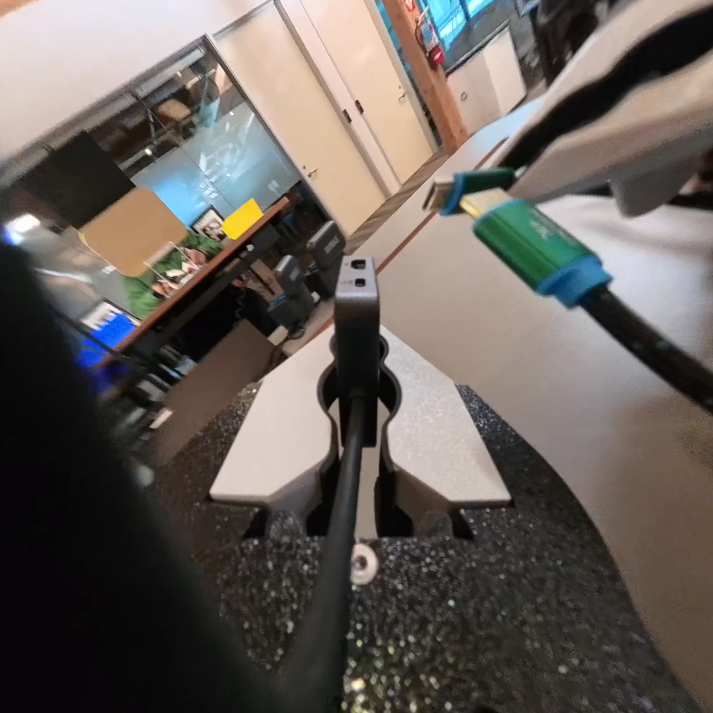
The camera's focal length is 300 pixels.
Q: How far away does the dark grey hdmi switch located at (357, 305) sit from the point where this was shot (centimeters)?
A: 8.5 cm
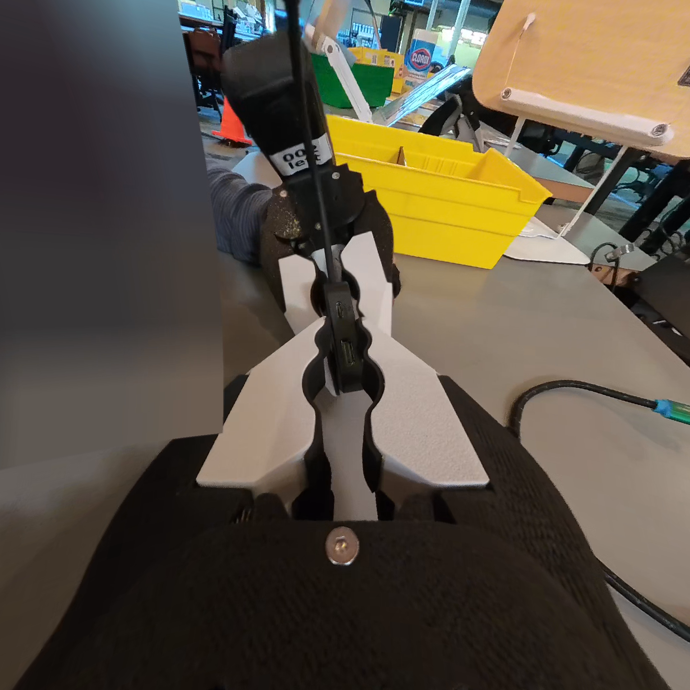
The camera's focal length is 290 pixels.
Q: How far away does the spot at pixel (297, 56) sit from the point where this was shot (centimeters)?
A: 12.4 cm
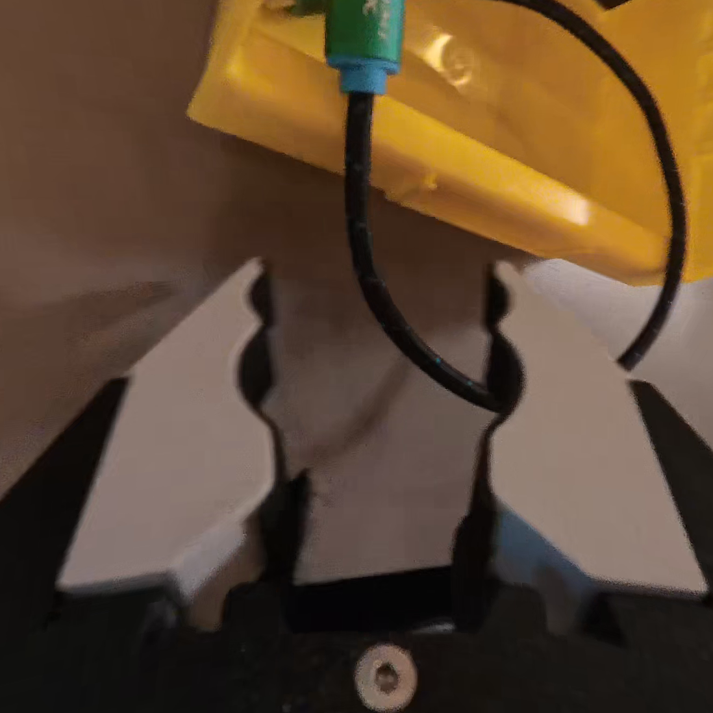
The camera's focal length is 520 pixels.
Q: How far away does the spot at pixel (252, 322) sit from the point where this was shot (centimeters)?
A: 10.6 cm
